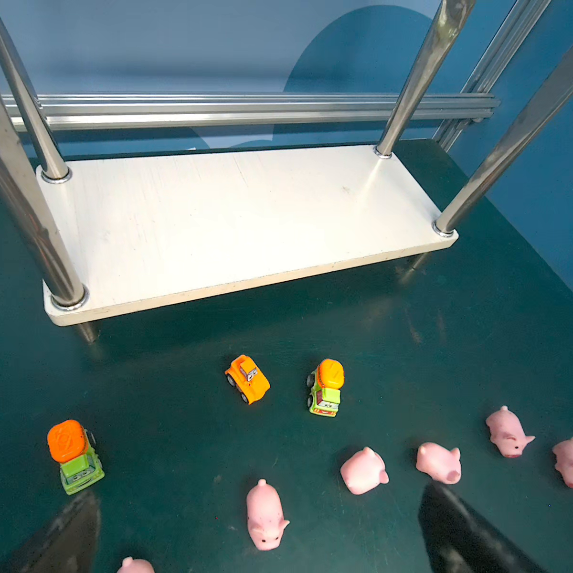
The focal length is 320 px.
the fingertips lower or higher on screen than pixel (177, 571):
higher
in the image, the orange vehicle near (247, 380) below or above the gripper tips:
above
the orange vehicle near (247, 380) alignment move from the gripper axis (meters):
left by 0.007 / down by 0.111
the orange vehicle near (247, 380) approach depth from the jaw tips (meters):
0.199
